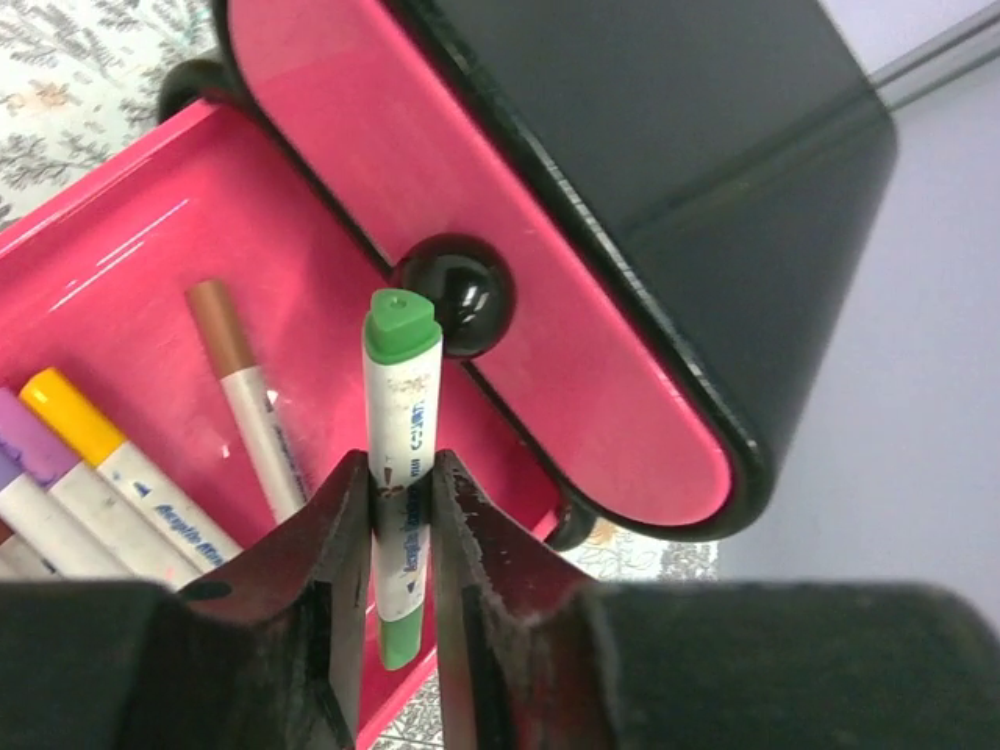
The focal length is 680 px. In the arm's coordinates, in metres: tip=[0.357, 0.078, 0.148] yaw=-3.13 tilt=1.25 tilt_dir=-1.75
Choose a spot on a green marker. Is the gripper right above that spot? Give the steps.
Green marker: pixel (403, 335)
Where the gripper would land: (217, 529)
Error right in the image ≈ -0.024 m (measured parallel to the ground, though from here the point appears right of the landing spot)
Error up in the image ≈ 0.010 m
Image right, in the arm's axes = (cos(yaw), sin(yaw)) = (cos(-3.13), sin(-3.13)) = (-1.000, -0.012)
Image up, in the arm's axes = (-sin(yaw), cos(yaw)) = (0.012, -1.000)
Move = error right * image right + error up * image up = -0.024 * (-1.000, -0.012) + 0.010 * (0.012, -1.000) = (0.024, -0.010) m
Goal = tip + move = (0.357, 0.078) + (0.024, -0.010) = (0.381, 0.068) m
Length of the move = sqrt(0.024^2 + (-0.010)^2) = 0.026 m
Lined up (within 0.02 m)? 0.026 >= 0.02, so no
